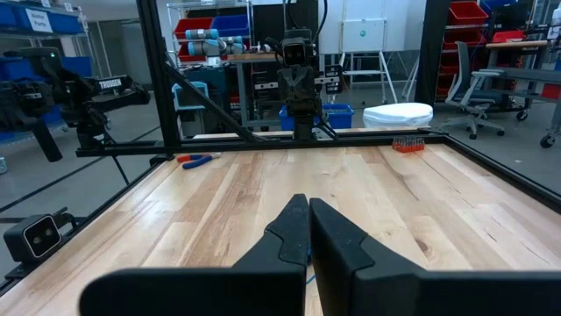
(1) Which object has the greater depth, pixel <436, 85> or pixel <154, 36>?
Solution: pixel <436, 85>
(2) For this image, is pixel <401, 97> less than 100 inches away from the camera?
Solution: no
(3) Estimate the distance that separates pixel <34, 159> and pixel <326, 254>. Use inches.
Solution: ~173.8 inches
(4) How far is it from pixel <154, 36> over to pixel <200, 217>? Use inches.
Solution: ~18.7 inches
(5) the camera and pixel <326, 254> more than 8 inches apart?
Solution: no
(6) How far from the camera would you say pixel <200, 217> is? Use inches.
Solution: ~18.1 inches
